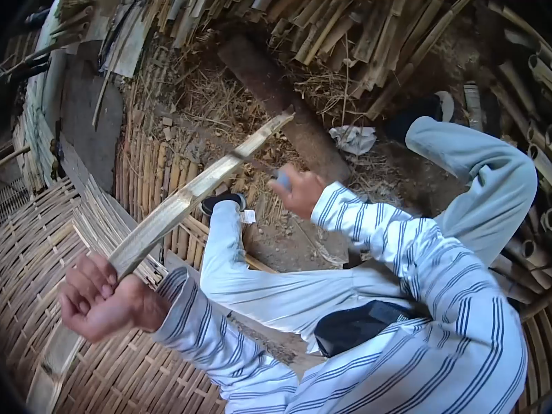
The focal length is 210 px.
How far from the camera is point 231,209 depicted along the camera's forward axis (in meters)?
0.821

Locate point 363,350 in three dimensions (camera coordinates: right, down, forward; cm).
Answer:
(11.6, 19.6, 22.2)

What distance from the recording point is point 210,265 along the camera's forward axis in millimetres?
593

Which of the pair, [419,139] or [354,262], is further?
[354,262]

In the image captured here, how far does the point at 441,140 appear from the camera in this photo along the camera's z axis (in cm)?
34.1

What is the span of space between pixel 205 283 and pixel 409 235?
0.517 metres

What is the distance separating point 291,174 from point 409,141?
33.4 centimetres

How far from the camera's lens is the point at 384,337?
215mm

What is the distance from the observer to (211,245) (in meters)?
0.672

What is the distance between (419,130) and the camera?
41.1 cm

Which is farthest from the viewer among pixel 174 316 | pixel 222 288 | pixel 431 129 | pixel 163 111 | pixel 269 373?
pixel 163 111

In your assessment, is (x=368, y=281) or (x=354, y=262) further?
(x=354, y=262)

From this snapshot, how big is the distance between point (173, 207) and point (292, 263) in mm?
811

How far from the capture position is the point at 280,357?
1.408 meters

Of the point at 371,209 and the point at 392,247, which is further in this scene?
the point at 371,209

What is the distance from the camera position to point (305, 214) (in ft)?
1.313

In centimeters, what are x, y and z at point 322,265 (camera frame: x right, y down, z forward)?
(20.9, 26.1, 91.5)

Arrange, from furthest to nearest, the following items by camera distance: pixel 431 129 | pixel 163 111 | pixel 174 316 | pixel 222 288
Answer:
pixel 163 111 → pixel 222 288 → pixel 431 129 → pixel 174 316

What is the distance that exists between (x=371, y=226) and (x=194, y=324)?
320 mm

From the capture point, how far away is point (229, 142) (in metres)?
0.812

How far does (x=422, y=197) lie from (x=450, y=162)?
0.368 m

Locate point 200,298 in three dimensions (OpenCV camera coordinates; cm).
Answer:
(-11.1, 13.2, 27.4)

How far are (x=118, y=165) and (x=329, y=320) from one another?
1469 mm
